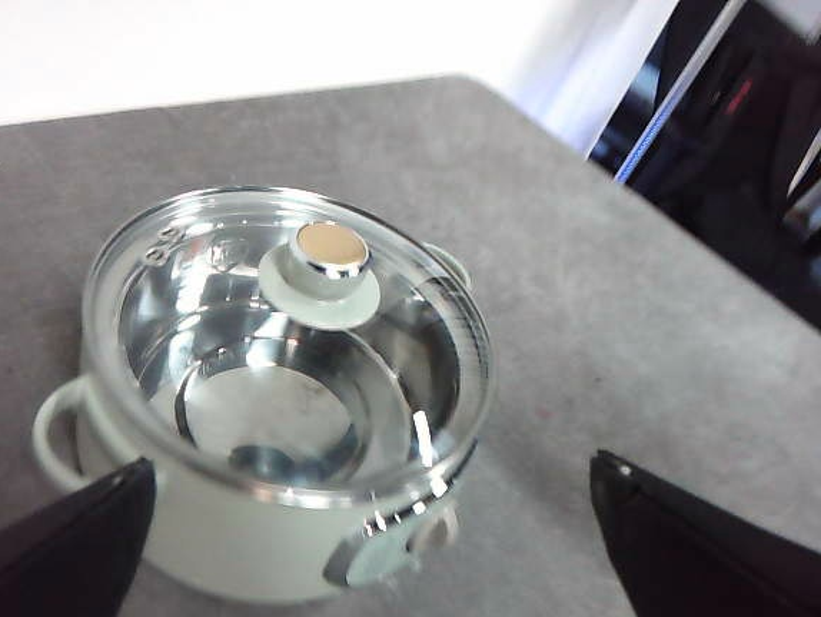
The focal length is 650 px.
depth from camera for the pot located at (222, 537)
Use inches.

13 inches

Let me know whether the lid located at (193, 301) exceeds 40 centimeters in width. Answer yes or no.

No

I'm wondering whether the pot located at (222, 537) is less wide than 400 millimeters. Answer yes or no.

Yes

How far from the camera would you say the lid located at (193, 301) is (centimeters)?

43 centimeters

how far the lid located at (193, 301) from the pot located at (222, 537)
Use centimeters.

16 centimeters

